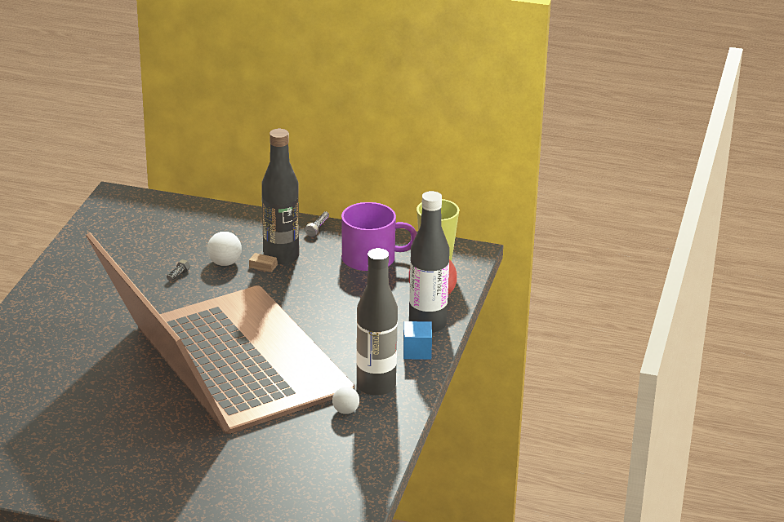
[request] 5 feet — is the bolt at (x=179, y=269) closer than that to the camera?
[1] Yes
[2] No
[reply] 2
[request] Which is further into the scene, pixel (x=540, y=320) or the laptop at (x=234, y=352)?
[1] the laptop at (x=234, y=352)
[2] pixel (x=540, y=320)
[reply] 2
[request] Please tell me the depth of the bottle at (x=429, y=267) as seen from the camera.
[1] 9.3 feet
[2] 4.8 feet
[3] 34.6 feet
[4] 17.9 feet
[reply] 1
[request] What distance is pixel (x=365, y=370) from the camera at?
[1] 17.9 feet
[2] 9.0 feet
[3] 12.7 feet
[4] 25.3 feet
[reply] 2
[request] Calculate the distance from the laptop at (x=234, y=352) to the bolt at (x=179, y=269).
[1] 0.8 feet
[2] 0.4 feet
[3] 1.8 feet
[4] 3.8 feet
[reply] 1
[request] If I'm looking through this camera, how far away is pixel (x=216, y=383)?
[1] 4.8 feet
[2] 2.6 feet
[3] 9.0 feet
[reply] 3
